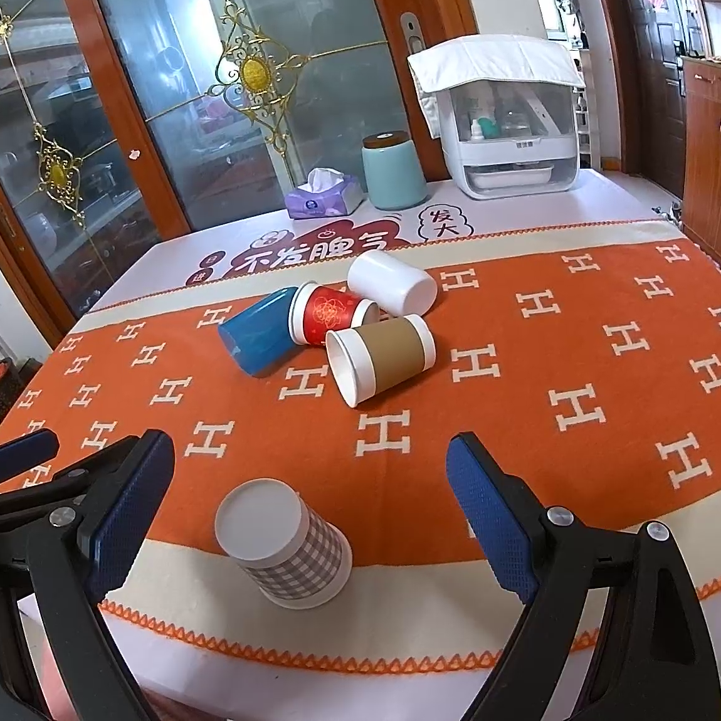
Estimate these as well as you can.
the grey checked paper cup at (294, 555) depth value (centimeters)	18.8
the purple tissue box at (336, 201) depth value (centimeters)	72.3
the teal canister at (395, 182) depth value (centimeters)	65.5
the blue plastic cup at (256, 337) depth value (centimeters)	40.8
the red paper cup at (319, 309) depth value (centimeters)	39.6
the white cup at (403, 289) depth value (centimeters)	39.7
